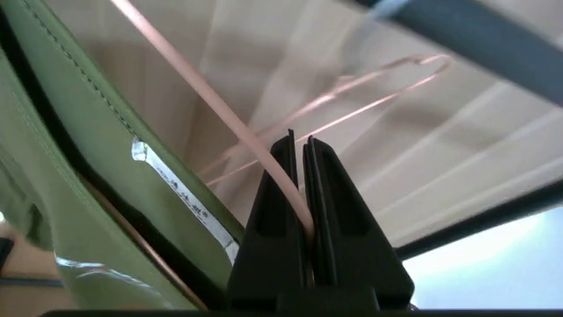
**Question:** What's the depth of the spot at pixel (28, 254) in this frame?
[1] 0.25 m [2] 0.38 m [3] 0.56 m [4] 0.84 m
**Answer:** 4

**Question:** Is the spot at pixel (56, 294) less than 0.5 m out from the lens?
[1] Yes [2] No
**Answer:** 2

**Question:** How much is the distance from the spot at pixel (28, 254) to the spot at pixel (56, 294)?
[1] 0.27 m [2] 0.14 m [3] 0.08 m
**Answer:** 2

